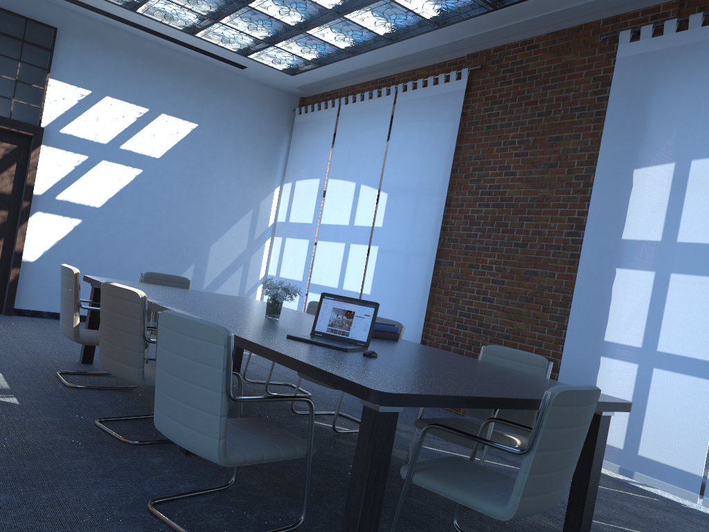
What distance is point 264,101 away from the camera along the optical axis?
9656 millimetres

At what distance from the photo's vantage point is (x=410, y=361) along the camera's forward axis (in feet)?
10.9

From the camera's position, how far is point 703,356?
4.56 meters

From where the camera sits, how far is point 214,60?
8.91 m

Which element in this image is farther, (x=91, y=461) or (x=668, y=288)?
(x=668, y=288)

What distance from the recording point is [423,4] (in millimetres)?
6083

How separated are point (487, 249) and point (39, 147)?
18.8ft

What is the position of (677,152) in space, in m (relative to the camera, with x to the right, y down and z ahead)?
(2.59, -1.11, 4.91)

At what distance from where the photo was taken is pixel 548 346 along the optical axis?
571cm

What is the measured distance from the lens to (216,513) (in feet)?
9.46

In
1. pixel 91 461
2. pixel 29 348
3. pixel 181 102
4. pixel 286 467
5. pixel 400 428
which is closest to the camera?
pixel 91 461

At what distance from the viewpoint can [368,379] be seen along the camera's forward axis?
8.00 feet

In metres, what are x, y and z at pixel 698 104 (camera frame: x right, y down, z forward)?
(2.71, -1.46, 4.83)

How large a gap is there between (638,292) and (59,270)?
276 inches

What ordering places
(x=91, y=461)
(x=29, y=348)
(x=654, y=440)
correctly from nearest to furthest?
(x=91, y=461) → (x=654, y=440) → (x=29, y=348)

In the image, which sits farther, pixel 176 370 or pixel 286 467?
pixel 286 467

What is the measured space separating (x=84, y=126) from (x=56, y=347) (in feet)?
11.1

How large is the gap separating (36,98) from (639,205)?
7.13 meters

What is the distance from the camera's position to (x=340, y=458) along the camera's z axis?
4.12 m

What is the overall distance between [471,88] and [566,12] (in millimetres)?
1430

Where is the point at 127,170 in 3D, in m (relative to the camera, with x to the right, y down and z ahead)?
(-3.16, -1.67, 8.56)

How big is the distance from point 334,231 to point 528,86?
132 inches
